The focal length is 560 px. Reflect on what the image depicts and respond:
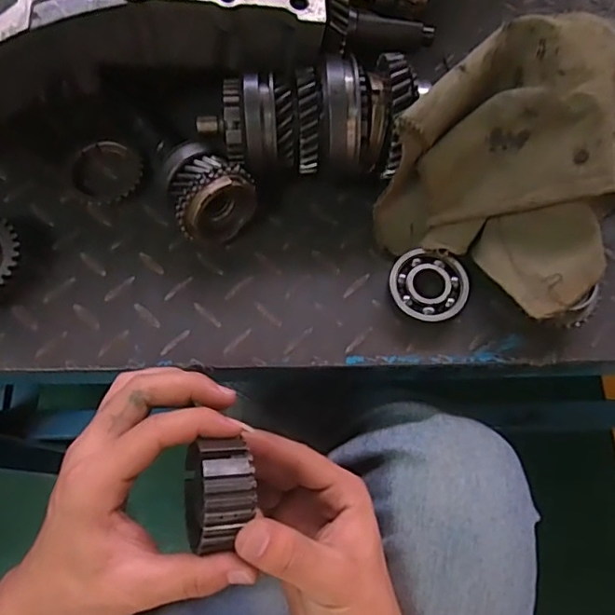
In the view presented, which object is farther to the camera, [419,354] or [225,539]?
[419,354]

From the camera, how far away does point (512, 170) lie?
35.3 cm

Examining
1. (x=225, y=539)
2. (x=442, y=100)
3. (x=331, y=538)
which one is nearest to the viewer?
(x=225, y=539)

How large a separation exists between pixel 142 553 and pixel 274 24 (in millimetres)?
313

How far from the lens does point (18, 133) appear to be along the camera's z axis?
1.369 ft

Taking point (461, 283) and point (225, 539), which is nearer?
point (225, 539)

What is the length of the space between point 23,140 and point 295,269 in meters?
0.229

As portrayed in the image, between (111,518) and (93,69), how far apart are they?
298mm

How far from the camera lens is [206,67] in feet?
1.271

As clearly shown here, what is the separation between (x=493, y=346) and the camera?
14.34 inches

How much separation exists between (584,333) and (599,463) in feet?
2.435

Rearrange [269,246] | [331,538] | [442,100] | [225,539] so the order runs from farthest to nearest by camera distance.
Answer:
[269,246] → [442,100] → [331,538] → [225,539]

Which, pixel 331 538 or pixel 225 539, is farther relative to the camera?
pixel 331 538

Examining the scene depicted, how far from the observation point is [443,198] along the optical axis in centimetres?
37.2

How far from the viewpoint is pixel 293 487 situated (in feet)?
1.101

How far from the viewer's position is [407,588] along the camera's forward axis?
32.5 centimetres

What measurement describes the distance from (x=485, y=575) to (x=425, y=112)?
274mm

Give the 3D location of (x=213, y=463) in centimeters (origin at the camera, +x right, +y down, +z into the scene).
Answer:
(-4.4, 7.4, 26.4)

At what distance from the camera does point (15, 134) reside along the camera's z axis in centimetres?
41.7

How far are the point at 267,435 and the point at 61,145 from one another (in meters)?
0.276

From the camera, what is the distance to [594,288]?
34.9 centimetres

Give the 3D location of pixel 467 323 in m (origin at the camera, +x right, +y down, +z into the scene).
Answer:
(0.106, 0.011, 0.371)

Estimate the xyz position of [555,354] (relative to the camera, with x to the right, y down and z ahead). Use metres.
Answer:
(0.161, 0.031, 0.361)
